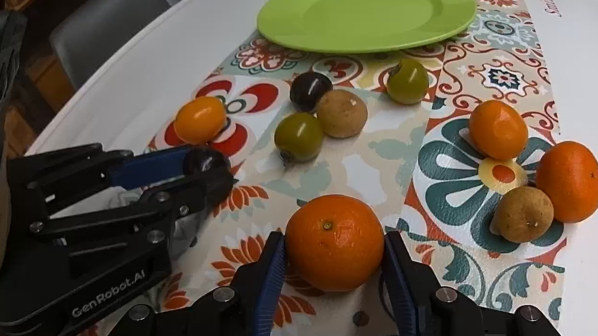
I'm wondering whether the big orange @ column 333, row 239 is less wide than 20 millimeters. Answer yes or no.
no
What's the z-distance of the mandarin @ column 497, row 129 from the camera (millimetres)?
It's roughly 133 millimeters from the lens.
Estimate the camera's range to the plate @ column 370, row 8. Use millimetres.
Looks like 271 millimeters.
